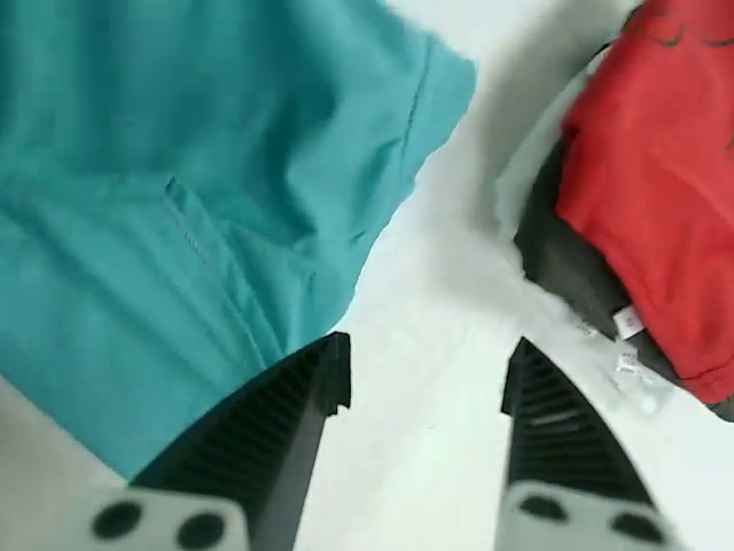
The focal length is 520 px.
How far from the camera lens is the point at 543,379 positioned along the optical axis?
111 mm

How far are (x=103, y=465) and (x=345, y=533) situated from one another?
109 mm

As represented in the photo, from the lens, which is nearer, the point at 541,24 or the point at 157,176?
the point at 157,176

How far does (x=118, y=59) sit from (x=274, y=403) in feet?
0.557

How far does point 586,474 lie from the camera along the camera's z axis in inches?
3.33

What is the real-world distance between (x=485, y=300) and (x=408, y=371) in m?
0.052

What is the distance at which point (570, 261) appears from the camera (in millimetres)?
215

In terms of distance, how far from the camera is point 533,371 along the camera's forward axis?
115 mm

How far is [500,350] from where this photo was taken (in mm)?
259

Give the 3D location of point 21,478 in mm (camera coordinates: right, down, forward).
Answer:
(-140, 79, 202)

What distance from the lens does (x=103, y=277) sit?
0.666 feet

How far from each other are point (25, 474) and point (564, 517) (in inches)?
8.44

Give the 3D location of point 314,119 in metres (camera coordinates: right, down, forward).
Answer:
(-0.026, -0.063, 0.210)

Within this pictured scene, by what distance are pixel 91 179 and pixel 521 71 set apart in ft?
0.654

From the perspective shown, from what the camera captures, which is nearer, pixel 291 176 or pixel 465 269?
pixel 291 176

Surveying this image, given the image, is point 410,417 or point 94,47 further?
point 410,417

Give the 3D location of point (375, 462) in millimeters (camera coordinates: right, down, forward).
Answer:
(-1, 87, 242)

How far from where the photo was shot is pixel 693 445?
0.966 ft

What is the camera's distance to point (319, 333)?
0.227 meters

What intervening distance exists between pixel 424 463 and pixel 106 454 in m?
0.139

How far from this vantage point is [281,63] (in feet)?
0.690
